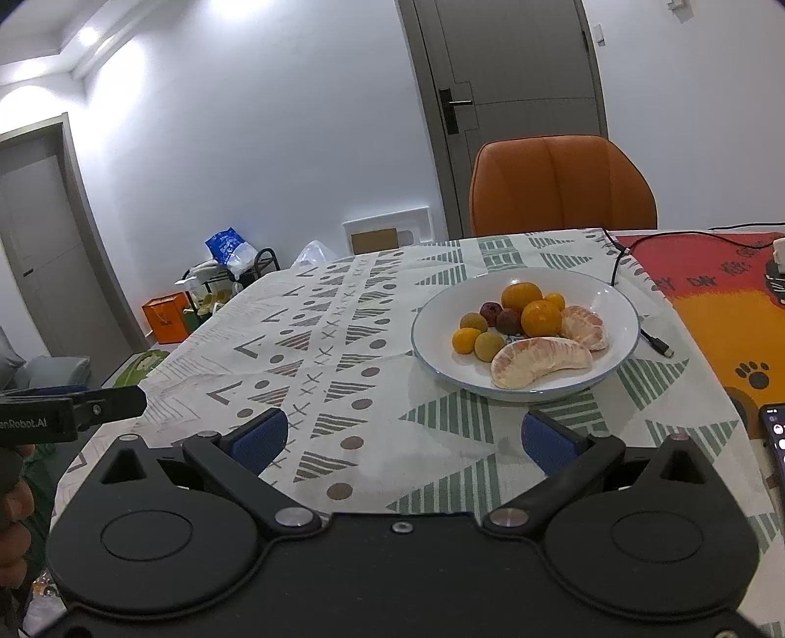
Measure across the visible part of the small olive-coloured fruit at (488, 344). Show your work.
Real size ≈ 2.8 cm
Edge pixels: (477, 357), (498, 333)
Size in the image = √((498 − 477)² + (357 − 333)²) = 32 px
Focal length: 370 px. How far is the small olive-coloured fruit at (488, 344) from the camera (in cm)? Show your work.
Depth = focal length × real size / size in the image = 370 × 2.8 / 32 = 32.4 cm
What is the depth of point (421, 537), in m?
0.052
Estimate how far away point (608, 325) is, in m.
0.302
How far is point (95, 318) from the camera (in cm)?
202.4
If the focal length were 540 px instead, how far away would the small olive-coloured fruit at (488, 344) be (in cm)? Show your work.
Depth = focal length × real size / size in the image = 540 × 2.8 / 32 = 47.2 cm
